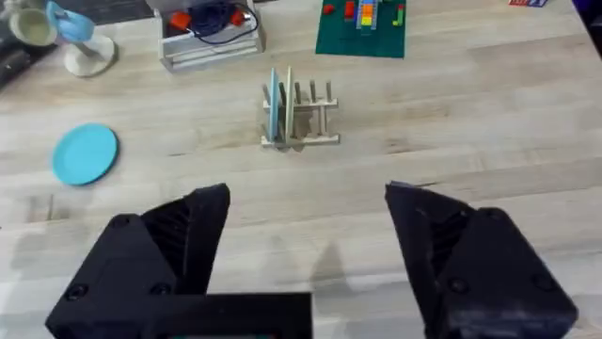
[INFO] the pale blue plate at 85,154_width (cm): 11.4
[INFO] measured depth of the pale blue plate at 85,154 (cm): 59.7
